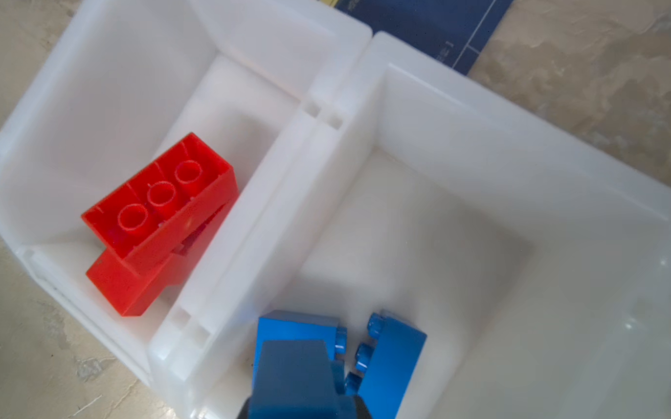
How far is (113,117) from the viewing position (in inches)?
6.85

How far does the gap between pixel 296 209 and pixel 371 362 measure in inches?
3.11

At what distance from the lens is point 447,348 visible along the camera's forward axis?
0.179m

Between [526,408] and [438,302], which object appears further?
[438,302]

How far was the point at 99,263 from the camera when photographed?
0.159 m

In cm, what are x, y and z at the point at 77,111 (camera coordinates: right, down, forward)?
(-12.7, -4.5, 15.3)

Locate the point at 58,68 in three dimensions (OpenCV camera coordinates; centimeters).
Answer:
(-12.3, -5.9, 13.9)

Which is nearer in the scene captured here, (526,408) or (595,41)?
(526,408)

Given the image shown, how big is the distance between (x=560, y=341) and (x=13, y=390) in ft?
1.008

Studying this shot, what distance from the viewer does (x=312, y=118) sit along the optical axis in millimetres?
125

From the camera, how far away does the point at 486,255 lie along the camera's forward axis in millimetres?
186

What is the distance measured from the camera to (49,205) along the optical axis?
0.531 feet

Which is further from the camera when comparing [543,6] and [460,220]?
[543,6]

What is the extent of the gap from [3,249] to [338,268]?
23.7cm

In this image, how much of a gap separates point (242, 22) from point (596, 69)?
19.5cm

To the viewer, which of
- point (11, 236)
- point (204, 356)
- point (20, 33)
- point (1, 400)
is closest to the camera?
point (204, 356)

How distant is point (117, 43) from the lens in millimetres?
156

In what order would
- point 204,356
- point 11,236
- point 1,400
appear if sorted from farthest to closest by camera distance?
point 1,400 > point 11,236 > point 204,356

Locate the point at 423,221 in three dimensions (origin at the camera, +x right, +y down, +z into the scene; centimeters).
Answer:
(4.8, 0.7, 19.1)

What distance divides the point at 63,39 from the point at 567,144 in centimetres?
20.3

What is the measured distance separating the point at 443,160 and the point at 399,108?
3.4cm

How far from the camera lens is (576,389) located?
10.5cm

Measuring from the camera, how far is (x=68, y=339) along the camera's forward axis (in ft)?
0.644
